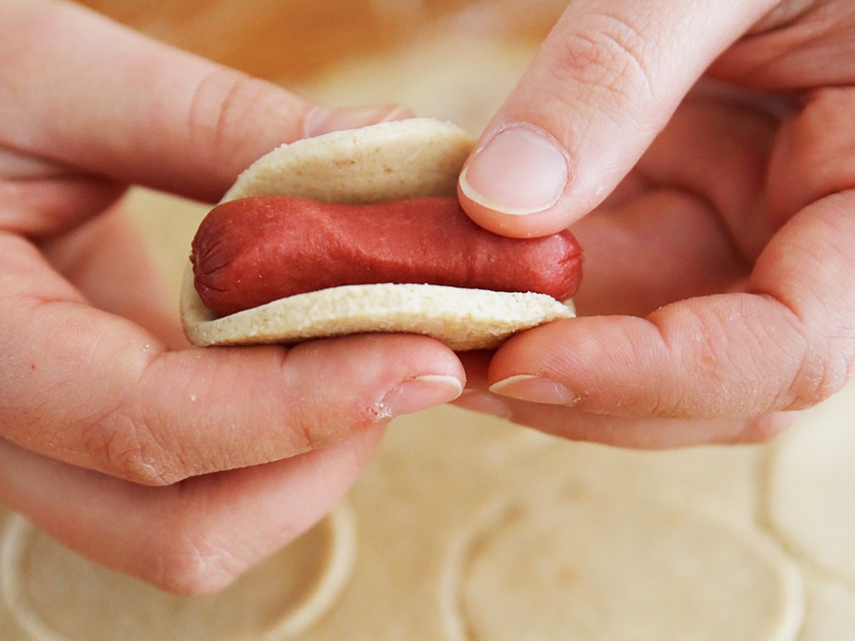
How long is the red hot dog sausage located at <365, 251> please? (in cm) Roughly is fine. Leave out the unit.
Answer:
5
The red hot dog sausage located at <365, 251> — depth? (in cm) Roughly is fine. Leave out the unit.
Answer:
21
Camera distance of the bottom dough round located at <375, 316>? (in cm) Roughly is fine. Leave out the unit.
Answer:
21
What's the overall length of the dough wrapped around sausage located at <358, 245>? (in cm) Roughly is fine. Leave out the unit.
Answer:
5
